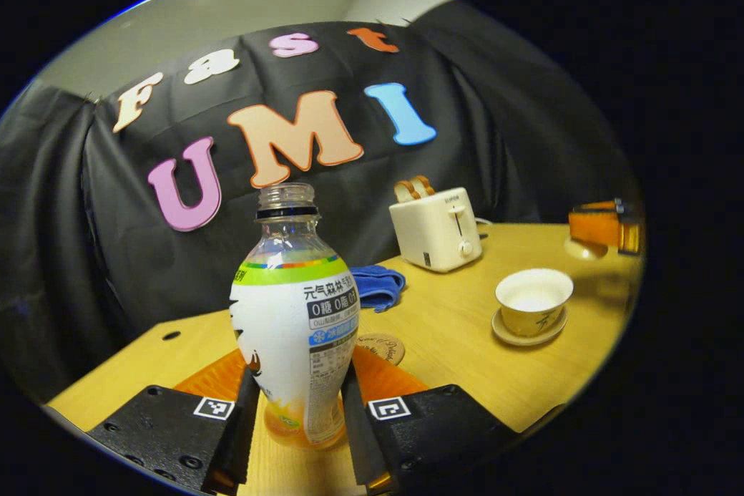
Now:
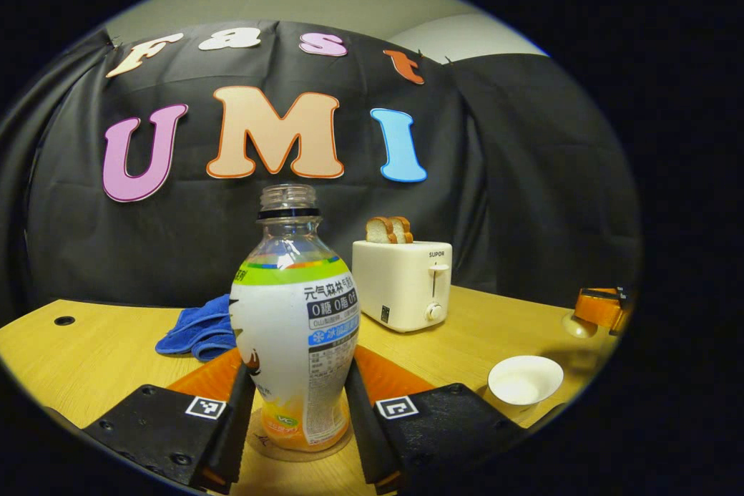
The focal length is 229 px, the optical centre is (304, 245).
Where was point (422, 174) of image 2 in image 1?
[432, 132]
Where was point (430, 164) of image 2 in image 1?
[435, 121]
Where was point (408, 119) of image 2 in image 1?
[399, 87]
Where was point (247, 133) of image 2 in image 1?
[272, 145]
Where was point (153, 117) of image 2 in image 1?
[186, 155]
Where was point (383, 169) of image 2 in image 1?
[396, 137]
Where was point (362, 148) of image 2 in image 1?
[371, 126]
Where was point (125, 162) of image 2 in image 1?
[179, 198]
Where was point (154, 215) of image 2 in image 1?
[221, 232]
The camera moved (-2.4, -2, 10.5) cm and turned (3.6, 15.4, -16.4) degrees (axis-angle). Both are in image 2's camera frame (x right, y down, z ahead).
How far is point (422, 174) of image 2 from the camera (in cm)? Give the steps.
Match in image 1: (432, 132)
Lens distortion: too large to triangulate
Depth ≈ 65.9 cm
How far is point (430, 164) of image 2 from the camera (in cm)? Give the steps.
Match in image 1: (435, 121)
Lens distortion: too large to triangulate
Depth ≈ 66.5 cm
